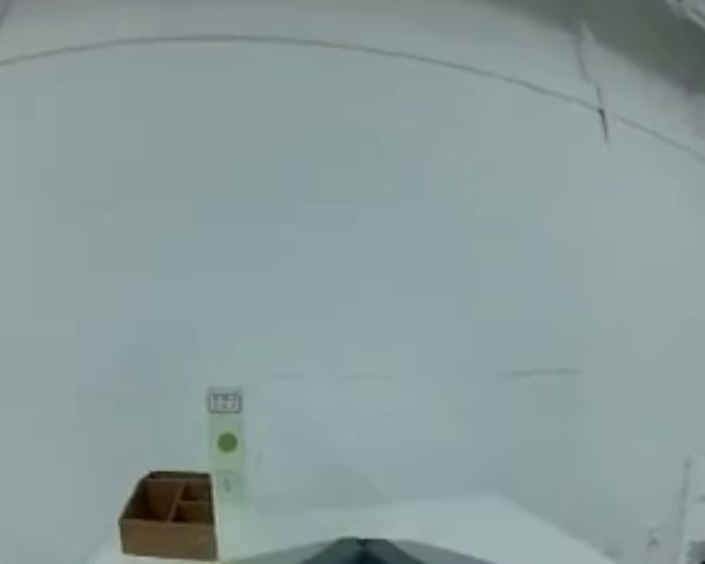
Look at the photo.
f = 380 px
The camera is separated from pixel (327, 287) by 106.5 cm.
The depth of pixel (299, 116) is 115.8 cm.
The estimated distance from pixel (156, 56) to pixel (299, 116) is 53.6 cm.
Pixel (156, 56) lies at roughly 112.2 cm from the camera.
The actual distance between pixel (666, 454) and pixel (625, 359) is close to 50.3 cm.
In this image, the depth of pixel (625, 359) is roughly 122.4 cm.
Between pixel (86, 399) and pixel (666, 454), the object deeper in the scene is pixel (666, 454).
